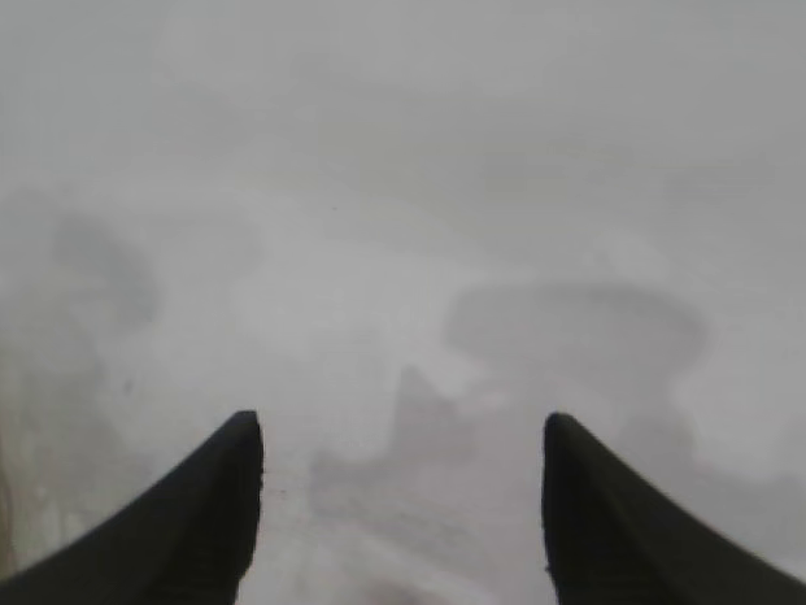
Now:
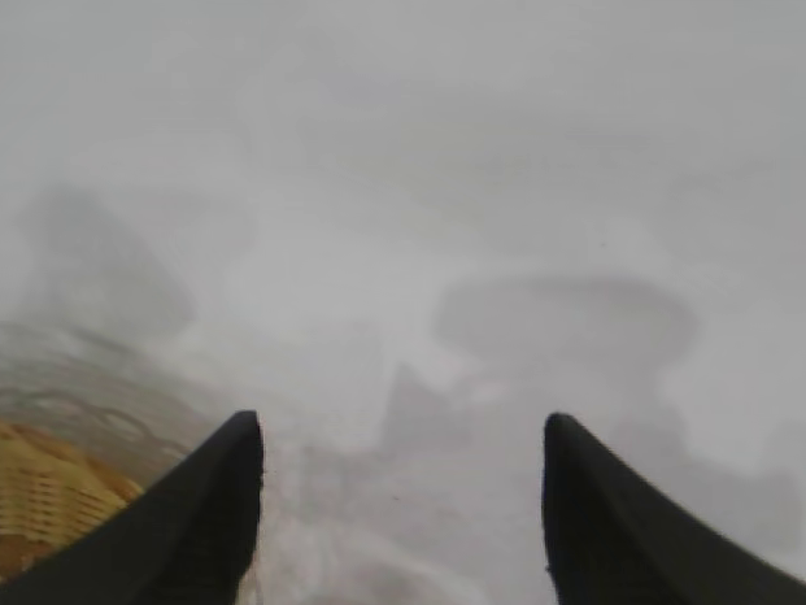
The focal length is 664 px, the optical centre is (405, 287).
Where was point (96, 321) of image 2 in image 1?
[102, 335]
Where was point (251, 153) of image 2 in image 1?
[252, 166]
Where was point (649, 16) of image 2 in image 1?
[645, 20]
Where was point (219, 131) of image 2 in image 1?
[221, 145]
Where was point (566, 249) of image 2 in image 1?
[567, 254]
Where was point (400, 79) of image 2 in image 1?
[398, 89]
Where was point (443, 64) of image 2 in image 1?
[440, 73]
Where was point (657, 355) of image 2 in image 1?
[661, 358]
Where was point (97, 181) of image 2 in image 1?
[102, 197]
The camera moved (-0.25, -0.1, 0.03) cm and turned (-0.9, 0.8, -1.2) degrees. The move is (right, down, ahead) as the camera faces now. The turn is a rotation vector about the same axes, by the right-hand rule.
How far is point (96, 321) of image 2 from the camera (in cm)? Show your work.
Match in image 1: (102, 335)
Lens distortion: small
With the camera's turn undone = (102, 335) rotated by (0.9, -0.8, 1.2) degrees = (90, 318)
Parallax in x = 90 - 96 = -6 px, too small to triangulate
Depth by eye ≈ 27.2 cm
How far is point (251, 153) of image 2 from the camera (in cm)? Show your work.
Match in image 1: (252, 166)
Lens distortion: small
With the camera's turn undone = (252, 166) rotated by (0.9, -0.8, 1.2) degrees = (244, 151)
Parallax in x = 244 - 251 = -7 px, too small to triangulate
Depth by eye ≈ 26.9 cm
